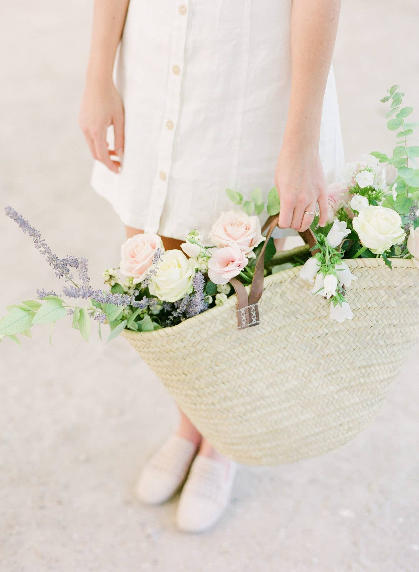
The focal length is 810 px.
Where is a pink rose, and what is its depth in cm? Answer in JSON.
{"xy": [237, 231], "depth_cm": 109.1}
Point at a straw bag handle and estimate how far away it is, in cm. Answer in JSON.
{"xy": [257, 281], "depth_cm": 108.2}
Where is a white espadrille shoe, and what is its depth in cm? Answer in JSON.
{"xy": [205, 494], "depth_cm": 146.0}
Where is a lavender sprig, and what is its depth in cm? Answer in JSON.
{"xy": [46, 250], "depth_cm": 101.5}
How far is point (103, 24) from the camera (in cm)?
121.0
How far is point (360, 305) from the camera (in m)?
1.137
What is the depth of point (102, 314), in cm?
103.3
